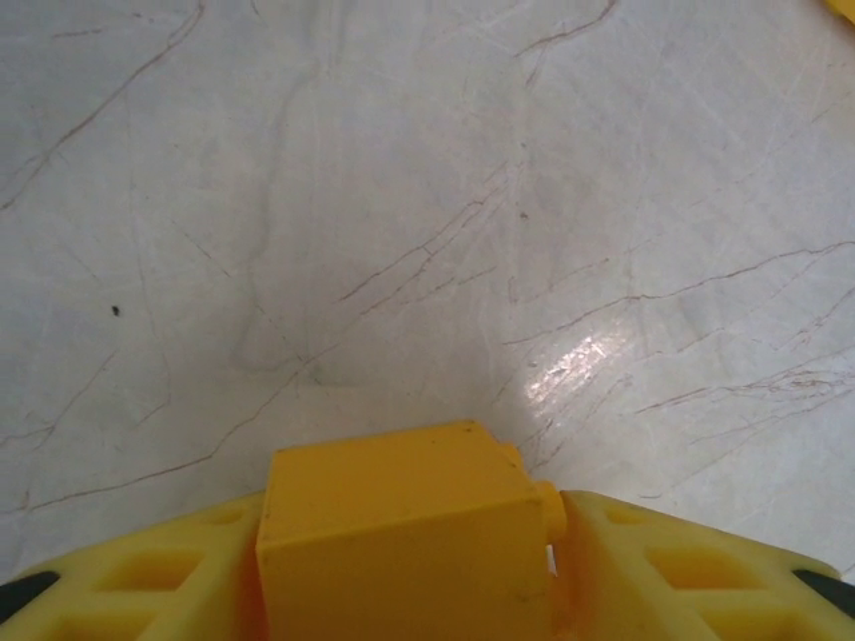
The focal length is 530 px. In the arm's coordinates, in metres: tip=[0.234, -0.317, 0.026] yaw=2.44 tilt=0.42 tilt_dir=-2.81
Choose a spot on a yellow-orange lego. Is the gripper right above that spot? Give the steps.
Yellow-orange lego: at (401, 534)
Going straight down, the gripper lands at: (424, 520)
Error right in the picture ≈ -0.008 m
Error up in the picture ≈ 0.009 m (measured parallel to the ground, though from here the point appears below the landing spot)
Picture right, in the arm's axes = (cos(yaw), sin(yaw)) = (cos(2.44), sin(2.44)) = (-0.764, 0.645)
Picture up, in the arm's axes = (-sin(yaw), cos(yaw)) = (-0.645, -0.764)
Move = error right × picture right + error up × picture up = -0.008 × (-0.764, 0.645) + 0.009 × (-0.645, -0.764) = (0.000, -0.012) m
Target = tip + move = (0.234, -0.317) + (0.000, -0.012) = (0.234, -0.329) m
Length of the move = √(0.000² + (-0.012)²) = 0.012 m
Lined up (within 0.02 m)? 0.012 < 0.02, so yes
